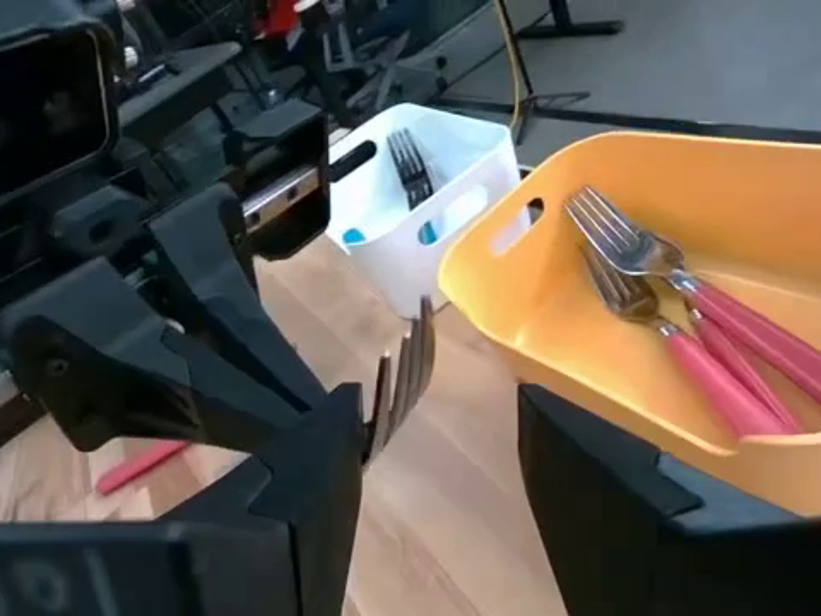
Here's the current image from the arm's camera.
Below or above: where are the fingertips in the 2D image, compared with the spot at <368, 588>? above
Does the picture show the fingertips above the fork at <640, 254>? no
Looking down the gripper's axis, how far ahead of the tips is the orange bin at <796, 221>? 16.4 centimeters
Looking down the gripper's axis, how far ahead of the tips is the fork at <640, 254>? 21.0 centimeters
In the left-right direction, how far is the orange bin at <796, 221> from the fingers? right 18.0 centimeters
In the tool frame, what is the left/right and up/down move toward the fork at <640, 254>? right 12.9 centimeters, then down 2.6 centimeters
